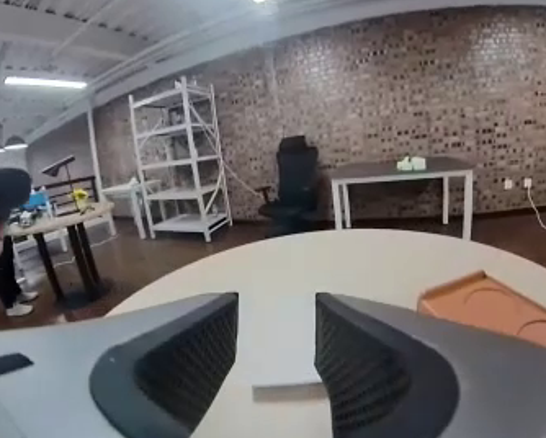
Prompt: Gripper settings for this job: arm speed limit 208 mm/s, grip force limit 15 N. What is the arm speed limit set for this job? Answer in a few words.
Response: 208 mm/s

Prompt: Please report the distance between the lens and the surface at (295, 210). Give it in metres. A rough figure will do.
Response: 2.5 m

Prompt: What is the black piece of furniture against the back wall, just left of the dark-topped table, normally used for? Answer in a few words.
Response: Sitting on

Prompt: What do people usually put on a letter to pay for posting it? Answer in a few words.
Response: A postage stamp

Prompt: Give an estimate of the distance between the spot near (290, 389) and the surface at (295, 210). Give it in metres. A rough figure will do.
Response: 2.2 m

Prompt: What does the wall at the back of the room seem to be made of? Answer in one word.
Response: Brick

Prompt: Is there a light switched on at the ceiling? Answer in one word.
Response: Yes

